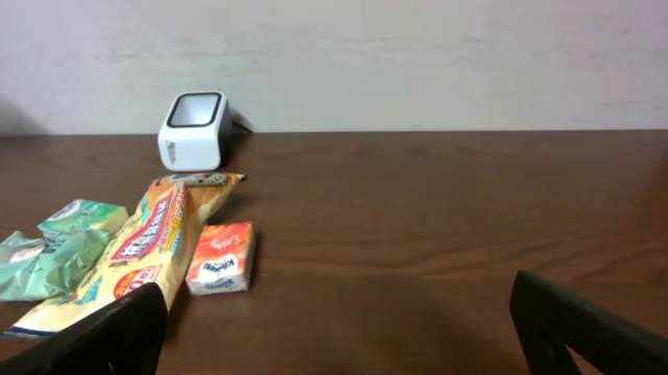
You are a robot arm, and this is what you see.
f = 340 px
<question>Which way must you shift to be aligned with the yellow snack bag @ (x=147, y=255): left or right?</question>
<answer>Left</answer>
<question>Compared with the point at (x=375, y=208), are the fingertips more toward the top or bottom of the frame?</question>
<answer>Bottom</answer>
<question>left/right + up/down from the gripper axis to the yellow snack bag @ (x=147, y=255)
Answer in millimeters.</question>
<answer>Left: 162 mm / down: 108 mm</answer>
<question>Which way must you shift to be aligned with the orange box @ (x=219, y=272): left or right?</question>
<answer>Left</answer>
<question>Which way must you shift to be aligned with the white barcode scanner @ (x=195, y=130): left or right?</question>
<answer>Left</answer>
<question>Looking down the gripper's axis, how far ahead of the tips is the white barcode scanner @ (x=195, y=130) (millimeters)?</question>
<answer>397 mm</answer>
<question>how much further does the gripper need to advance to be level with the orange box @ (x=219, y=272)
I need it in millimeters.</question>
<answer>163 mm</answer>
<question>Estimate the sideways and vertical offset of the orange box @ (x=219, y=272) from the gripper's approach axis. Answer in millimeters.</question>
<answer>Left: 98 mm / down: 119 mm</answer>
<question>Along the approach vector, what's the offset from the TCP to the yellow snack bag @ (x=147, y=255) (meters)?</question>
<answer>0.171 m</answer>
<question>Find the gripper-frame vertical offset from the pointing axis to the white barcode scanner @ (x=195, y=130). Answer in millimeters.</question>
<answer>Down: 57 mm</answer>
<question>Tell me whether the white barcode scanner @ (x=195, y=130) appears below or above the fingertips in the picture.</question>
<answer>Above</answer>
